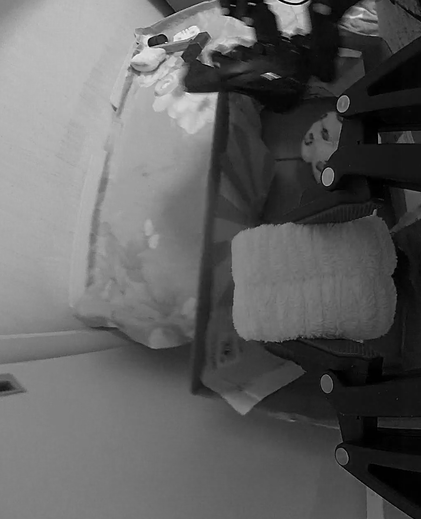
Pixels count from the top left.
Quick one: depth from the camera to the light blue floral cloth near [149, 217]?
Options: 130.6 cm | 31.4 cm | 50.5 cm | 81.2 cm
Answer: 31.4 cm
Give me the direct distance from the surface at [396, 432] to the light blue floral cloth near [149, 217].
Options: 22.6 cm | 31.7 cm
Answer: 31.7 cm
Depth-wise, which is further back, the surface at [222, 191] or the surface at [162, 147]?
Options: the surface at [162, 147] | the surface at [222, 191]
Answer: the surface at [162, 147]
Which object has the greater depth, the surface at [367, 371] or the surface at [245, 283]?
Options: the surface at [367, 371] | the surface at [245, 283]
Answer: the surface at [245, 283]
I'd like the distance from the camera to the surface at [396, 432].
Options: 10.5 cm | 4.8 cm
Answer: 4.8 cm
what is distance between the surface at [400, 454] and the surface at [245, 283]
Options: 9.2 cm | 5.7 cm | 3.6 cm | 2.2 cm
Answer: 9.2 cm
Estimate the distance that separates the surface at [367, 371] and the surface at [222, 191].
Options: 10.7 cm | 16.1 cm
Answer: 16.1 cm
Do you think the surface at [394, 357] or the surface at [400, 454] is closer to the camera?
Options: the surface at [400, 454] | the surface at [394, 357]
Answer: the surface at [400, 454]
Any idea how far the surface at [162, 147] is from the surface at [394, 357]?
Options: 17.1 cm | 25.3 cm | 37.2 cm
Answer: 37.2 cm
